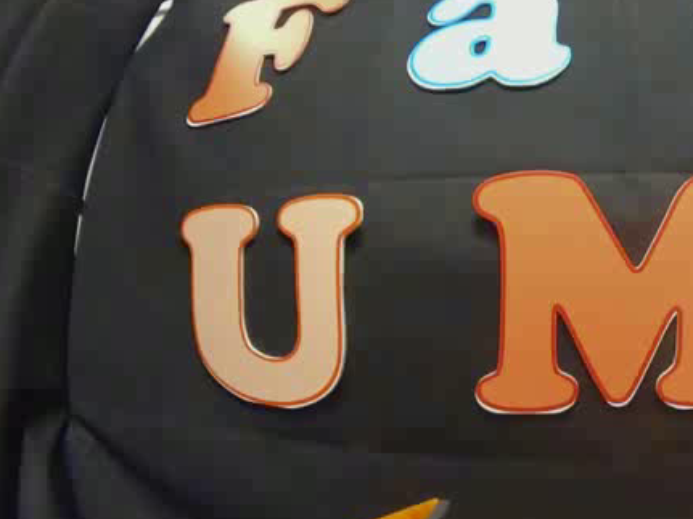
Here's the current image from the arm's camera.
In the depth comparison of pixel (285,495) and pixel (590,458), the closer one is pixel (590,458).
